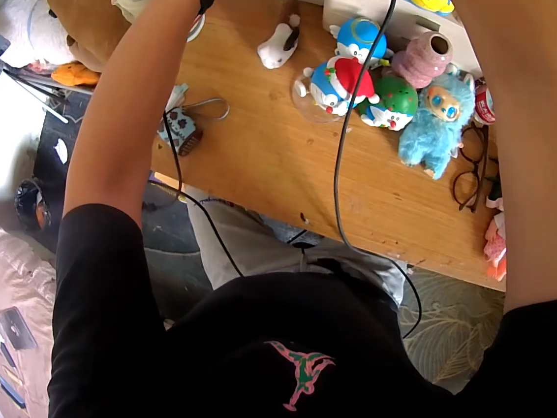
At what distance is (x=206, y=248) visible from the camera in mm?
652

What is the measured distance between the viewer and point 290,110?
0.426 m

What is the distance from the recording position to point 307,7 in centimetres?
39.0

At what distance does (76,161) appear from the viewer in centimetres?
21.5

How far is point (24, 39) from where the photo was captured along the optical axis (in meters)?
0.657

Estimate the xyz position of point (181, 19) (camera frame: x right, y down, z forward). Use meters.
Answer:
(-0.097, -0.189, 0.250)

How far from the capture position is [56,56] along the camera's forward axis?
794mm

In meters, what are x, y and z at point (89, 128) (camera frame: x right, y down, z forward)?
(-0.163, -0.065, 0.218)

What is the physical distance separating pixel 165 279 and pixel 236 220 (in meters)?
0.783

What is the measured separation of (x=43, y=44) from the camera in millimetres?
678

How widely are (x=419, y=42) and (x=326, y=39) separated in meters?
0.183

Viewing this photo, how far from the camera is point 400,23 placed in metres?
0.305

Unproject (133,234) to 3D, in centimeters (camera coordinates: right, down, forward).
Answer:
(-12.3, 2.5, 23.9)

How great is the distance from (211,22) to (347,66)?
261 millimetres

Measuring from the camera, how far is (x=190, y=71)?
43.1 cm
